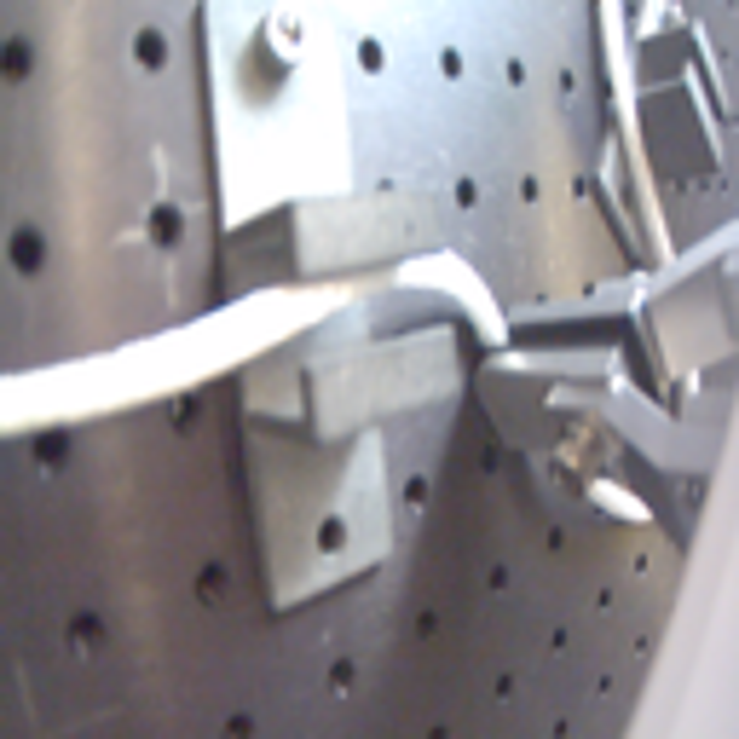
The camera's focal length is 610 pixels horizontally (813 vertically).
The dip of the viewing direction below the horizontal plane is 54 degrees.
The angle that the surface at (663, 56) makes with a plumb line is 1 degree.
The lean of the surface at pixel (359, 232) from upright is 89 degrees.
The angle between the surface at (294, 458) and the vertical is 90 degrees.
